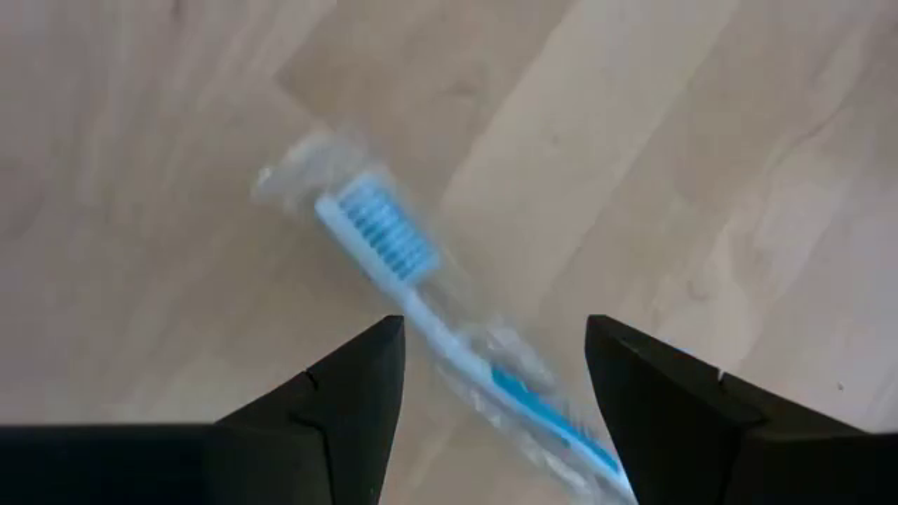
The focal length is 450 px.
If the end effector travels 2.9 cm straight along where it's pointed, does it stop short of the wrapped blue toothbrush at [423, 286]? Answer yes or no. Answer: No.
Sideways, where's the wrapped blue toothbrush at [423, 286] compared to the fingertips, in cm? Count right as positive. Answer: -1.8
